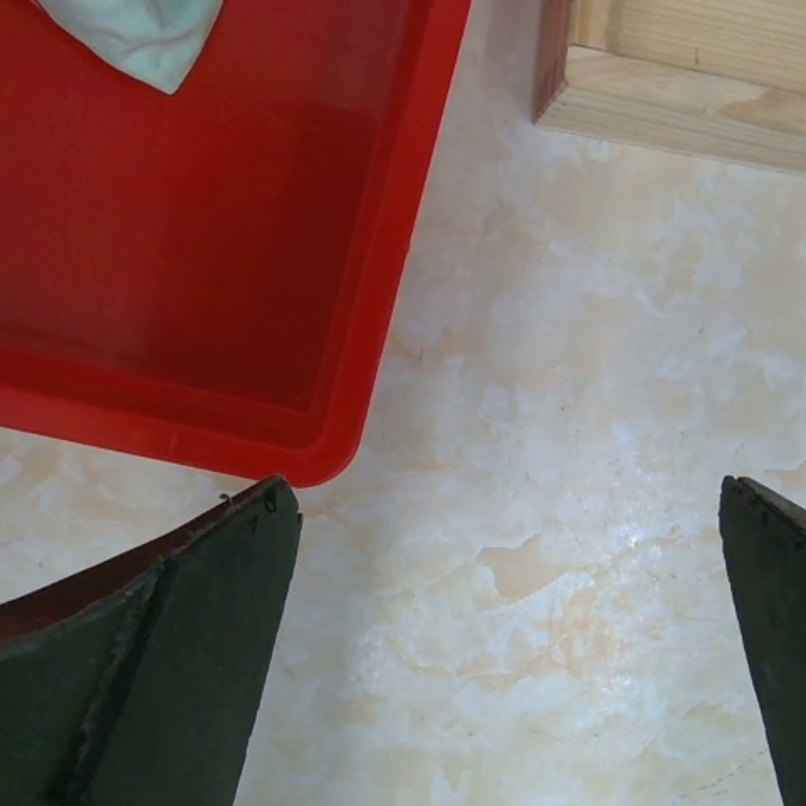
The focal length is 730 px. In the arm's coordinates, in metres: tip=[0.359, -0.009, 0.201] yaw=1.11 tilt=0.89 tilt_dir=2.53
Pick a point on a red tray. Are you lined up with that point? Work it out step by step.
Red tray: pixel (96, 252)
Going straight down, the gripper lands at: (434, 449)
Offset right in the image ≈ -0.141 m
Offset up in the image ≈ 0.083 m
Image right, in the arm's axes = (cos(yaw), sin(yaw)) = (cos(1.11), sin(1.11)) = (0.445, 0.896)
Image up, in the arm's axes = (-sin(yaw), cos(yaw)) = (-0.896, 0.445)
Move = offset right × image right + offset up × image up = -0.141 × (0.445, 0.896) + 0.083 × (-0.896, 0.445) = (-0.137, -0.089) m
New position = tip + move = (0.359, -0.009) + (-0.137, -0.089) = (0.222, -0.098) m
Distance to move = √((-0.137)² + (-0.089)²) = 0.163 m
Lined up (within 0.02 m)? 0.163 ≥ 0.02, so no
